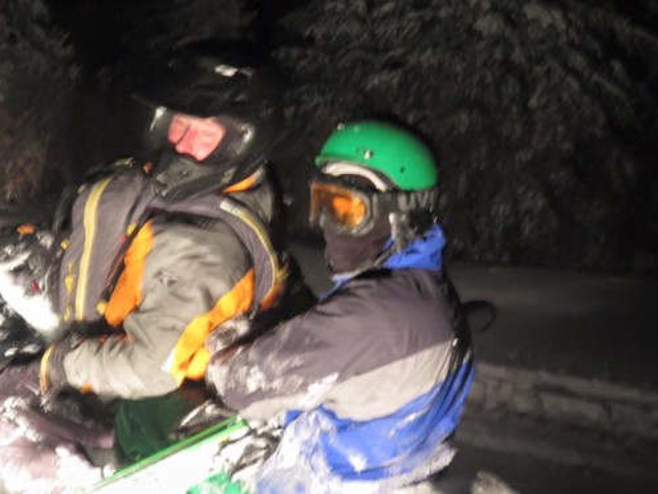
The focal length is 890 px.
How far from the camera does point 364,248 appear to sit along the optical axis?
2.63 metres

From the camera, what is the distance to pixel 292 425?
259cm

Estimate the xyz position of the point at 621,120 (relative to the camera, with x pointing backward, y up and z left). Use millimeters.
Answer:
(-9414, 1327, -3063)

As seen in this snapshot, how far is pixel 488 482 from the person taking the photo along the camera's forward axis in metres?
2.69

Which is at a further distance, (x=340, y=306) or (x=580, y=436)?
(x=580, y=436)

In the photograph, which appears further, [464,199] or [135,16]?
[135,16]

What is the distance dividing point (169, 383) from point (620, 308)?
249 inches

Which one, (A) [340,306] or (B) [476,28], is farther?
(B) [476,28]

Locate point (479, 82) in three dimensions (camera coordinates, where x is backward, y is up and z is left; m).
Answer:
(-9.55, 1.75, -1.61)

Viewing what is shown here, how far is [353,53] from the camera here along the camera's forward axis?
10.2 m

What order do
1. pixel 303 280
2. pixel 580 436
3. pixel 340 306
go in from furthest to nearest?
pixel 580 436 → pixel 303 280 → pixel 340 306

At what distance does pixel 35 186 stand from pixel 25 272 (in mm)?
10304

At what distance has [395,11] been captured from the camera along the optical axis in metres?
9.98

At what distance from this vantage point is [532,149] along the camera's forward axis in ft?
31.4

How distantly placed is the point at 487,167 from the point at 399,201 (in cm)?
759

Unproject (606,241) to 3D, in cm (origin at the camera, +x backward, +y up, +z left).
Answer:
(-999, 7, -309)

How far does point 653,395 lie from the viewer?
6.12m

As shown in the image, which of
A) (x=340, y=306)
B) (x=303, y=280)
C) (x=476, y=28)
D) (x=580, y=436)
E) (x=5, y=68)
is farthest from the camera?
(x=5, y=68)

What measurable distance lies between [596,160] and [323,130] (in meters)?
3.14

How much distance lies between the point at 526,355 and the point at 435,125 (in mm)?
3835

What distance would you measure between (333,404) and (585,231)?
8111mm

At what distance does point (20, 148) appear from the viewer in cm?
1265

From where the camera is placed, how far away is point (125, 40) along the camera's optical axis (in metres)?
14.5
